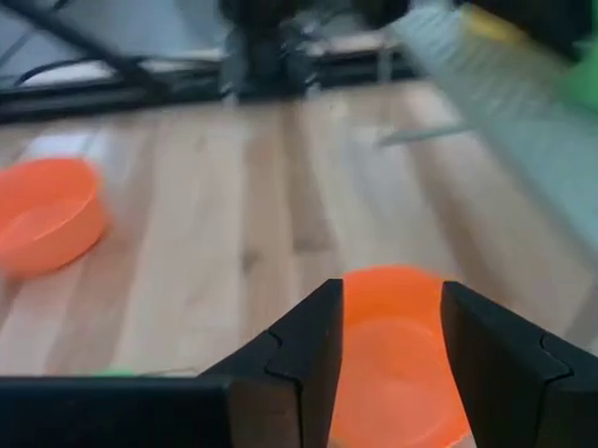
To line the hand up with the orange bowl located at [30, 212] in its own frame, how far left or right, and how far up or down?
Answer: Left: 12.8 in, then down: 2.6 in
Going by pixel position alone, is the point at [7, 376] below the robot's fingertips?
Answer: Yes
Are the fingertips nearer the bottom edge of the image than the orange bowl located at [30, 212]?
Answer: Yes
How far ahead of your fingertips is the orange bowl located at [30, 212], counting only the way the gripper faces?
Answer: 10.5 in
